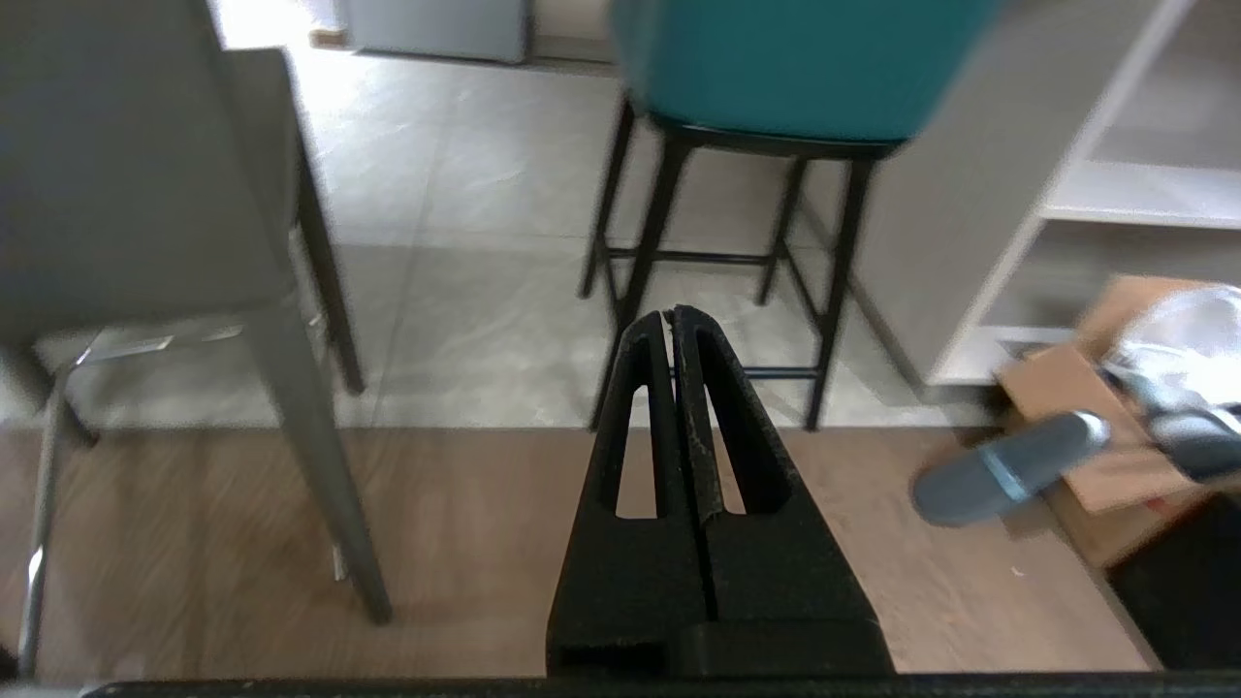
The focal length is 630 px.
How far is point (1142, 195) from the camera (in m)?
0.94
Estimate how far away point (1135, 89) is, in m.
1.12
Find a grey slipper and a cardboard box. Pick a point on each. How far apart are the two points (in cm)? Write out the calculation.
Grey slipper: at (1008, 465), depth ≈ 96.4 cm
Cardboard box: at (1123, 473), depth ≈ 89.1 cm
Gap across the image ≈ 12.1 cm
Depth gap = 96.4 - 89.1 = 7.3 cm
Straight-line distance = √(gap across the image² + depth gap²) = √(12.1² + 7.3²) = 14.1 cm
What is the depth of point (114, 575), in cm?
80.7
